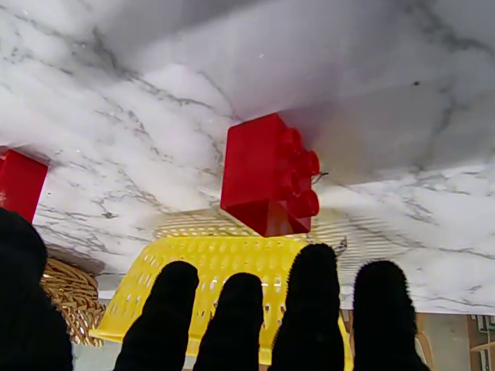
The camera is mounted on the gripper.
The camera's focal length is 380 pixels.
(1) Determine the physical width of the red block at 270,167. Use a full sentence.
Solution: The true width of the red block at 270,167 is 0.033 m.
(2) Which is more close to camera, the red block at 270,167 or the yellow basket? Use a full sentence.
Solution: The nearer to the camera, of the red block at 270,167 and the yellow basket, is the red block.
